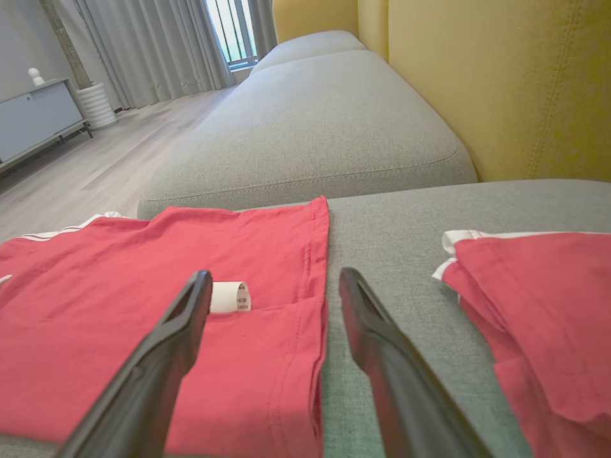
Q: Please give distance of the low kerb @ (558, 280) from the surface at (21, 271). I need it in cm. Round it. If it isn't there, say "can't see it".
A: can't see it
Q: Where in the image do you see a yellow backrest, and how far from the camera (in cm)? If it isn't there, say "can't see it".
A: (532, 83), 38 centimetres
